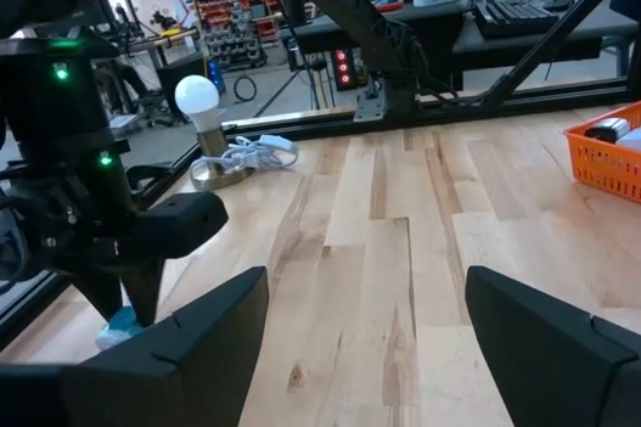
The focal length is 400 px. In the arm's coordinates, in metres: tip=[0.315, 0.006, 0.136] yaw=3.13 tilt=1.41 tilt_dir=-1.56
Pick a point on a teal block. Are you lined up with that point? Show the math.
Teal block: at (119, 330)
Going straight down, the gripper lands: below the image
Error right in the image ≈ -0.198 m
Error up in the image ≈ 0.130 m
Image right, in the arm's axes = (cos(yaw), sin(yaw)) = (cos(3.13), sin(3.13)) = (-1.000, 0.012)
Image up, in the arm's axes = (-sin(yaw), cos(yaw)) = (-0.012, -1.000)
Move = error right * image right + error up * image up = -0.198 * (-1.000, 0.012) + 0.130 * (-0.012, -1.000) = (0.196, -0.132) m
Goal = tip + move = (0.315, 0.006) + (0.196, -0.132) = (0.511, -0.126) m
Length of the move = sqrt(0.196^2 + (-0.132)^2) = 0.236 m
Lined up (within 0.02 m)? 0.236 >= 0.02, so no
